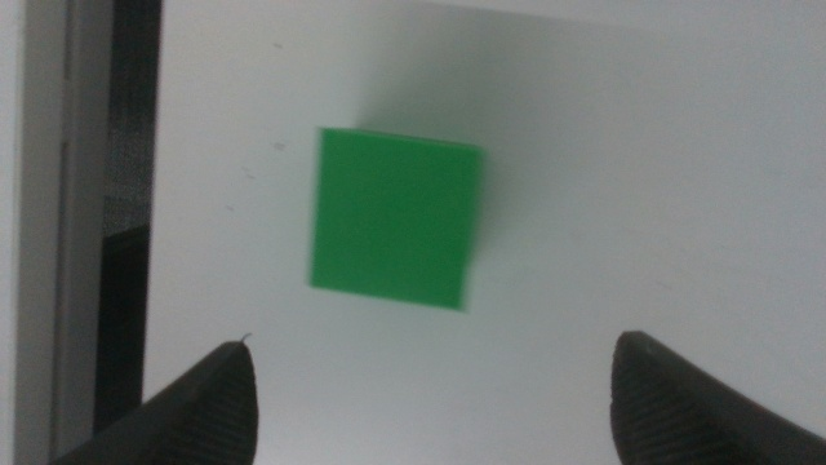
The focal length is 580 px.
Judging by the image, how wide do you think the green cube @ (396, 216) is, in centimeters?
roughly 5.2 cm
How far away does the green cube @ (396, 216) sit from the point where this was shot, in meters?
Looks like 0.184 m.
